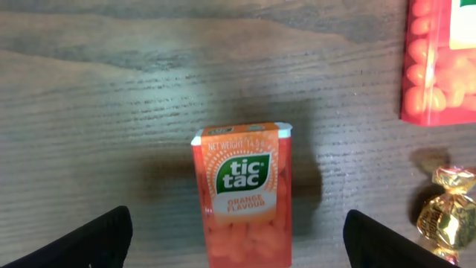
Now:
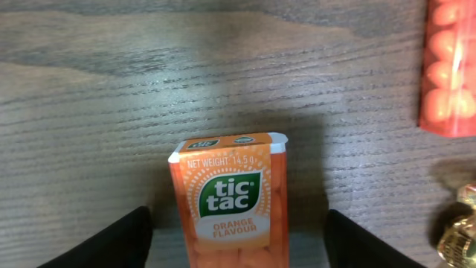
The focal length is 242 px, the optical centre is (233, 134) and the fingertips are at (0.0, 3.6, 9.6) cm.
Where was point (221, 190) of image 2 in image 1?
[235, 170]
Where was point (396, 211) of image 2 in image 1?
[383, 192]
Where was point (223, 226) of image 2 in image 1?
[236, 202]
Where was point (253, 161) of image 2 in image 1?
[263, 145]
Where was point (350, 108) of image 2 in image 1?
[344, 102]
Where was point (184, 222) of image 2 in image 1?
[202, 198]
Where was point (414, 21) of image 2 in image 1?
[396, 30]
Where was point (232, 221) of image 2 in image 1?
[244, 197]
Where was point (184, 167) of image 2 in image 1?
[205, 149]
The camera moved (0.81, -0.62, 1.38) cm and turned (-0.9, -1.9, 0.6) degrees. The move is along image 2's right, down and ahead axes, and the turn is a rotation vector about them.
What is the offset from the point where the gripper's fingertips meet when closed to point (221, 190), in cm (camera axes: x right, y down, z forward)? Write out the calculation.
Same point in image 1: (235, 170)
Lens distortion: small
Corrected for the turn = (235, 170) rotated by (0.9, 1.9, -0.6) degrees = (243, 166)
Parallax in y = 166 − 190 = -24 px
Pixels from centre = 166 − 134 = 32 px
Depth = (focal length × move down − pixels from centre × move ahead) / parallax = (242 × (-0.62) − 32 × 1.38) / (-24) = (-150.04 − 44.16) / (-24) = -194.2 / (-24) = 8.1 cm
Right of the camera = (x − centre x) × depth / focal length = (221 − 233) × 8.1 / 242 = -0.4 cm
Down from the camera = (y − centre y) × depth / focal length = (190 − 134) × 8.1 / 242 = 1.9 cm
Offset = (right, down, depth) − fingertips = (-0.4, 1.9, 8.1) − (0.0, 3.6, 9.6) = (-0.4, -1.7, -1.5) cm
Between the fingers? no
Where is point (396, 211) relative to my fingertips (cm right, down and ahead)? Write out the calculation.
Same point in image 1: (383, 192)
Lens distortion: small
Corrected for the turn = (383, 192) rotated by (0.9, 1.9, -0.6) degrees = (394, 188)
Parallax in y = 188 − 211 = -23 px
Pixels from centre = 188 − 134 = 54 px
Depth = (focal length × move down − pixels from centre × move ahead) / parallax = (242 × (-0.62) − 54 × 1.38) / (-23) = (-150.04 − 74.52) / (-23) = -224.56 / (-23) = 9.8 cm
Right of the camera = (x − centre x) × depth / focal length = (396 − 233) × 9.8 / 242 = 6.6 cm
Down from the camera = (y − centre y) × depth / focal length = (211 − 134) × 9.8 / 242 = 3.1 cm
Offset = (right, down, depth) − fingertips = (6.6, 3.1, 9.8) − (0.0, 3.6, 9.6) = (6.6, -0.5, 0.2) cm
Between the fingers? no
